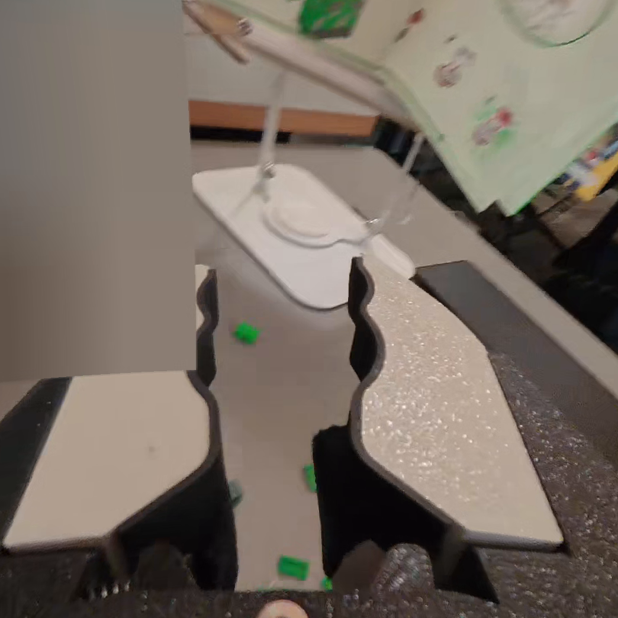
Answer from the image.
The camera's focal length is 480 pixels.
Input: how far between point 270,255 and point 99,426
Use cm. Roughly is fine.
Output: 38 centimetres.
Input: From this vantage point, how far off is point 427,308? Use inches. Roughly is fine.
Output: 4 inches.
